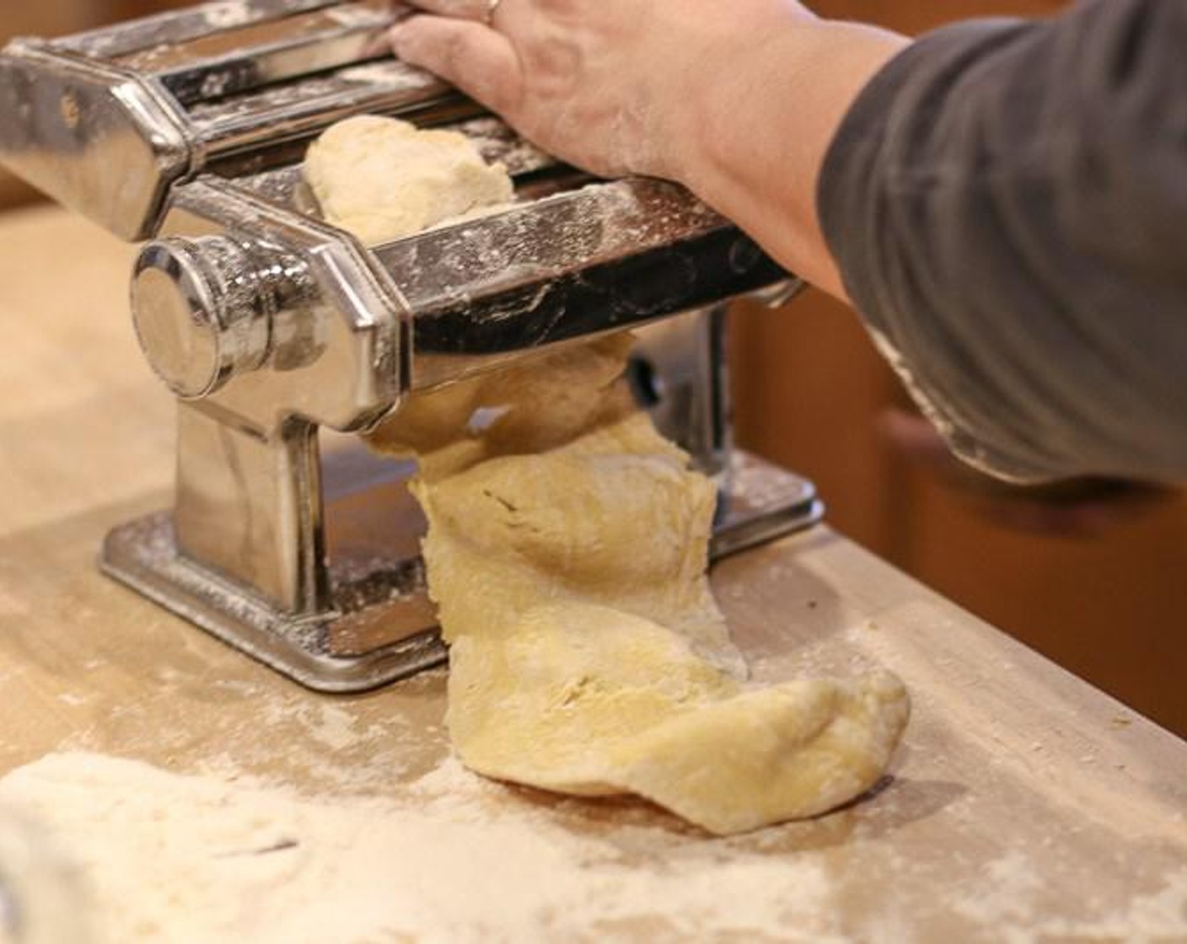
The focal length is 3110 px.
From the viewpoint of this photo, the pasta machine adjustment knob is 95 centimeters away.
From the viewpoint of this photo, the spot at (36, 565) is 111 centimeters away.
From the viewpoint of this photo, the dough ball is 102 centimeters away.
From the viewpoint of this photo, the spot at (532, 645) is 99 centimeters away.
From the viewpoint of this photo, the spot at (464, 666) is 100 centimeters away.
